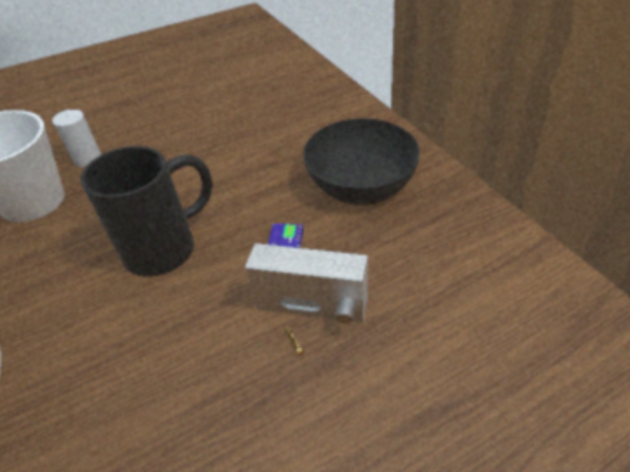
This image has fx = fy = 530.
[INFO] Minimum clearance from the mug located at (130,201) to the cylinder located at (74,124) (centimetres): 13.6 cm
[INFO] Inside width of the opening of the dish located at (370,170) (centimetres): 11.3 cm
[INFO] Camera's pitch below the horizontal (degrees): 44 degrees
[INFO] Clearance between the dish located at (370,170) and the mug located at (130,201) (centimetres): 8.9 cm
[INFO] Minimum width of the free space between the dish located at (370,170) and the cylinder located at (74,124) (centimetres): 23.7 cm
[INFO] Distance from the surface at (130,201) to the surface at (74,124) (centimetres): 20.4 cm
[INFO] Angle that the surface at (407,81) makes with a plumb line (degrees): 0 degrees
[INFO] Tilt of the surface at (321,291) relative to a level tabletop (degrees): 89 degrees
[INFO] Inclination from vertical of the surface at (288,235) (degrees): 90 degrees
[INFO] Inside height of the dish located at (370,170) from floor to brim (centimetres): 3.4 cm
